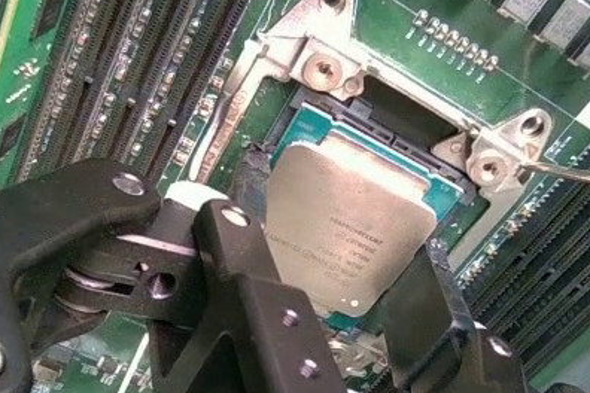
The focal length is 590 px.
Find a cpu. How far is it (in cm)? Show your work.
Position in the image: (353, 219)
Edge pixels: (270, 157), (408, 264)
Apparent size = sqrt((408 - 270)^2 + (264 - 157)^2) = 175 px
True size: about 4.5 cm
Depth = focal length * true size / apparent size = 590 * 4.5 / 175 = 15.2 cm
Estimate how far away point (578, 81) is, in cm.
13.4
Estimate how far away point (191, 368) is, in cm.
9.5
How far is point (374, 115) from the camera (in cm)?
13.7
